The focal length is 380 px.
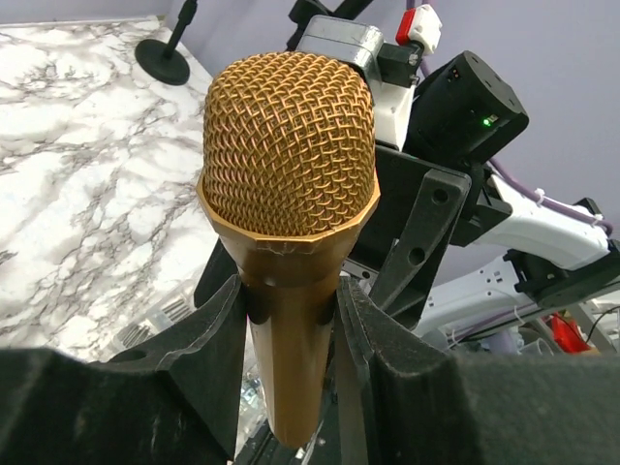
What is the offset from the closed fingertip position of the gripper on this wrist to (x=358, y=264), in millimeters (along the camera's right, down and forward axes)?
(38, 0, 111)

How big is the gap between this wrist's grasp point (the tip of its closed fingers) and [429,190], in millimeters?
89

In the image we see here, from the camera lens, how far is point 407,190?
0.21 m

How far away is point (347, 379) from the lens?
0.10m

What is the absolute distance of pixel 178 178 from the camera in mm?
663

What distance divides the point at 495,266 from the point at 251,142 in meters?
0.53

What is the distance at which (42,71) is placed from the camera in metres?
0.59

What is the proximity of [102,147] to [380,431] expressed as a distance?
656 mm

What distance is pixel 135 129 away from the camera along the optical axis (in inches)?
25.74

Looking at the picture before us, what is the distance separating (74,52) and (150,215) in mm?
332

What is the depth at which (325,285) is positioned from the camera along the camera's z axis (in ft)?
0.37

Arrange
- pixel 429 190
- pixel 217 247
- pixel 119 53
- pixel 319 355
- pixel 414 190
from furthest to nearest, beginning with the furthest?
pixel 119 53
pixel 217 247
pixel 414 190
pixel 429 190
pixel 319 355

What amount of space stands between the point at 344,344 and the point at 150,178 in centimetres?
60.6

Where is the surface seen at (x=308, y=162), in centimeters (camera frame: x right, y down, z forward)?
(-0.1, -1.6, 8.1)

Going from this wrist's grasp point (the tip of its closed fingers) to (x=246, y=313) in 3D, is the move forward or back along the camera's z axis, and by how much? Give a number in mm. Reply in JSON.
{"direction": "back", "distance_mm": 18}

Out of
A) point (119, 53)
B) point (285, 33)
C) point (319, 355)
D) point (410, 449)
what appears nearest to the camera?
point (410, 449)

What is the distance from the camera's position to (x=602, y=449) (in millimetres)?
29

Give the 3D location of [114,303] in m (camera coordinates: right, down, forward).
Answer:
(-0.260, 0.088, 0.496)

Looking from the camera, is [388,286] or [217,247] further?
[217,247]

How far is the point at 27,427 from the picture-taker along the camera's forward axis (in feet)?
0.10

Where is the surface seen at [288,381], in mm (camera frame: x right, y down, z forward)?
(-9, 54, 142)

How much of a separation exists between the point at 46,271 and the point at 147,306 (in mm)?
128

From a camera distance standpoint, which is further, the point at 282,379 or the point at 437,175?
the point at 437,175

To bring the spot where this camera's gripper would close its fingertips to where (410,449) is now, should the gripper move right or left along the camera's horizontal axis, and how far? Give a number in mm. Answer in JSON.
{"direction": "right", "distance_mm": 20}

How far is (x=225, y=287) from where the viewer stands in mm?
124

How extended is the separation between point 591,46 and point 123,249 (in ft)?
2.46

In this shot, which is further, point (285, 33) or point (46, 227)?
point (285, 33)
